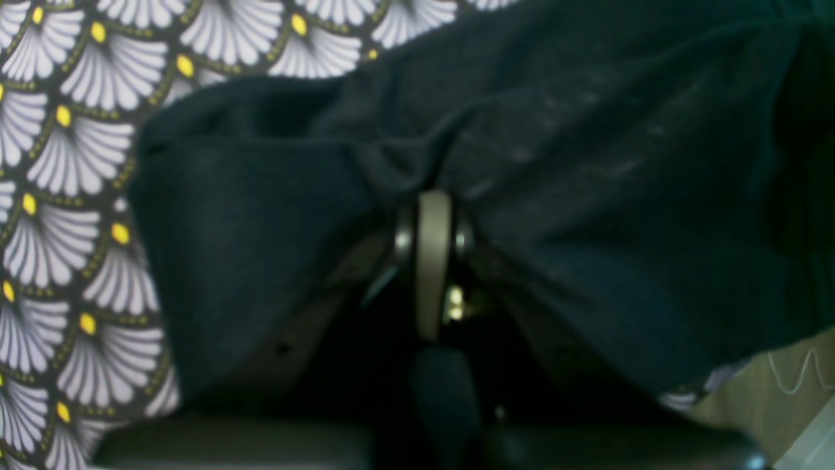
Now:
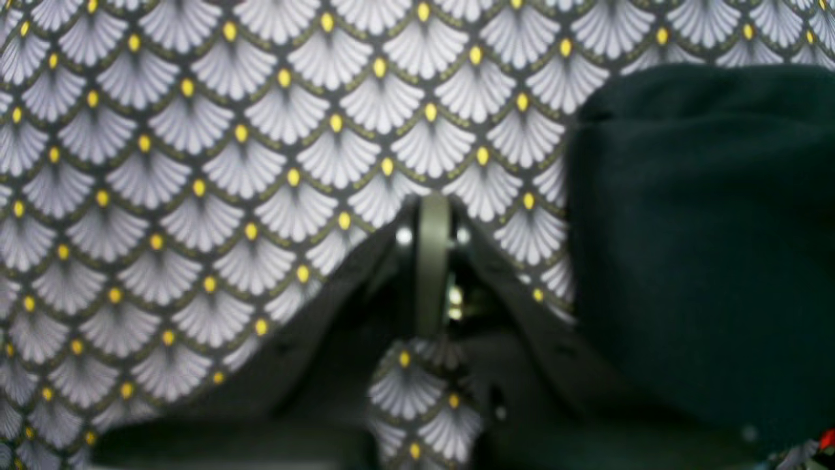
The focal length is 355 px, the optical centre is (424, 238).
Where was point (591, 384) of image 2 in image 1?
on the gripper
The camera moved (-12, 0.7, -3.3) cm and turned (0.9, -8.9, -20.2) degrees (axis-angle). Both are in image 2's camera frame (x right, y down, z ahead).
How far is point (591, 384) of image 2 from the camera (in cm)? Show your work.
In image 1: it moves with the camera, so can't triangulate
Depth ≈ 5.9 cm
